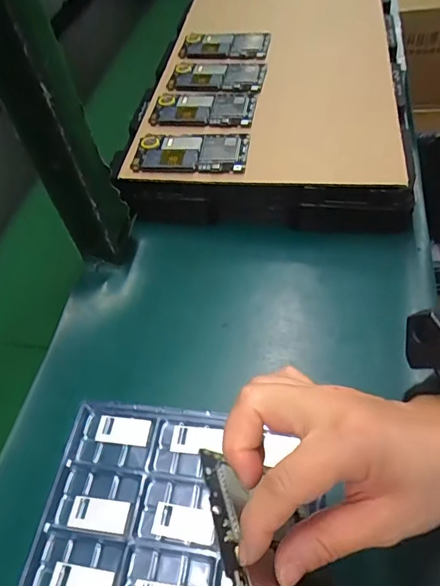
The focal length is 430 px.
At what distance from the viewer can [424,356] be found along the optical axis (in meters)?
0.219

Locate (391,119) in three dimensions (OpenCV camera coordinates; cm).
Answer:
(28.9, -29.2, 74.3)

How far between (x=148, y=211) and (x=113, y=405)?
0.769 ft

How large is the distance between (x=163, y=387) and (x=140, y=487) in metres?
0.094

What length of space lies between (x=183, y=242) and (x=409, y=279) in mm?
240

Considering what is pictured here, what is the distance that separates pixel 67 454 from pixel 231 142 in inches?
13.87

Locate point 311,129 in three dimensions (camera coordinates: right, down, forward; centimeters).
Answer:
(15.8, -28.2, 76.3)

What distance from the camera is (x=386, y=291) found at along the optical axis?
434 mm

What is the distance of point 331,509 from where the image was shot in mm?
193

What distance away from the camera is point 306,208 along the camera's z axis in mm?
464

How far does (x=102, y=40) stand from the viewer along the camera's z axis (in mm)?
1214

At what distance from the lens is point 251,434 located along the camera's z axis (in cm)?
19.4

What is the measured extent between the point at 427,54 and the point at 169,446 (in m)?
1.616

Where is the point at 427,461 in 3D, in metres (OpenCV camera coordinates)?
(0.089, 0.072, 0.182)

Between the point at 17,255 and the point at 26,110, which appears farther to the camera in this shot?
the point at 17,255

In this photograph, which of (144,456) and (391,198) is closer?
(144,456)

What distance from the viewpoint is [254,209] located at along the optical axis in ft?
1.557

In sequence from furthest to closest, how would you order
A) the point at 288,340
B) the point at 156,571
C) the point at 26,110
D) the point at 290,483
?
the point at 288,340, the point at 26,110, the point at 156,571, the point at 290,483

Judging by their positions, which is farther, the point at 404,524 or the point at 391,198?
the point at 391,198

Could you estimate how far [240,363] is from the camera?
393 millimetres

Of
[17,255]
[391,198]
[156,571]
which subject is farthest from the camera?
[17,255]

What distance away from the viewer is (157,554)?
29.5cm

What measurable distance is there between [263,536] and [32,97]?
320mm
